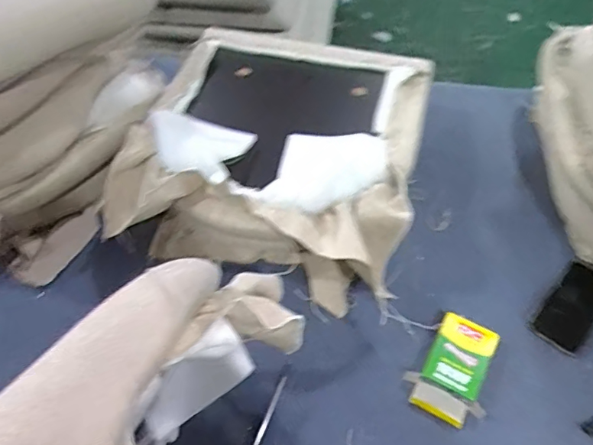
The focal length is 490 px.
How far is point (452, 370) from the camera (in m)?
0.68
